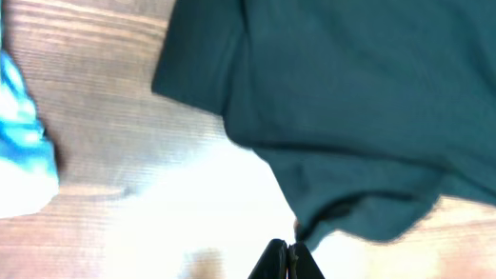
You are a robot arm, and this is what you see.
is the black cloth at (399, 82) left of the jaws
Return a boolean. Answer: False
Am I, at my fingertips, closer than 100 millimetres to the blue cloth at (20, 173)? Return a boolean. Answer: False
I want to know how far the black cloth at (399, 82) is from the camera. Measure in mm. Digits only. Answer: 314
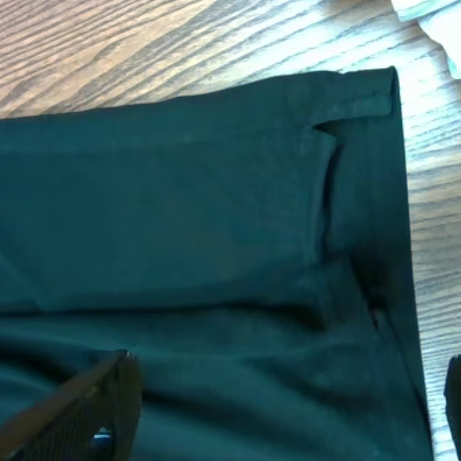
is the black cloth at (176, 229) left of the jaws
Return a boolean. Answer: True
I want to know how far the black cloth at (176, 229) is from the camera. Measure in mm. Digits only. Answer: 293
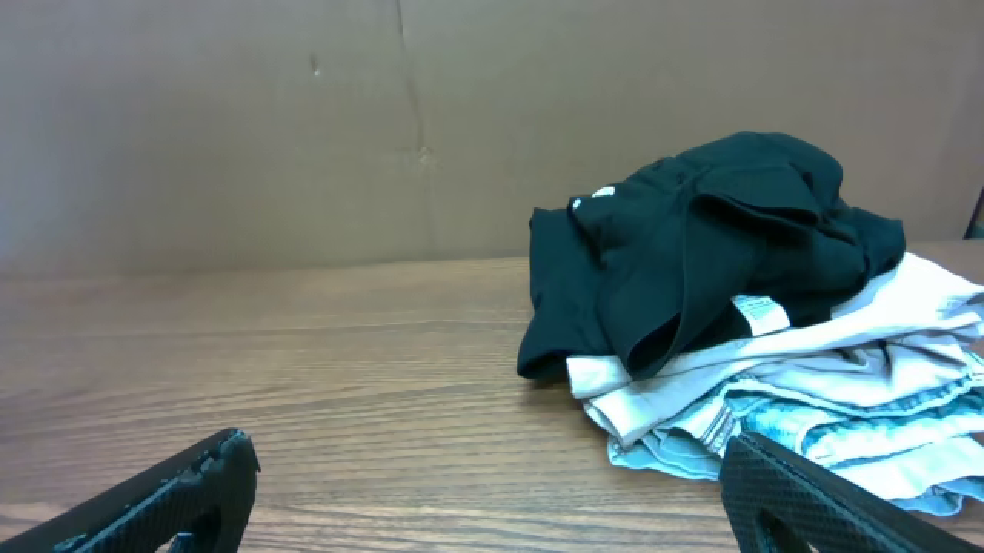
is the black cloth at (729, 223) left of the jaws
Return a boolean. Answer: False
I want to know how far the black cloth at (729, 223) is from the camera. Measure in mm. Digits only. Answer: 297
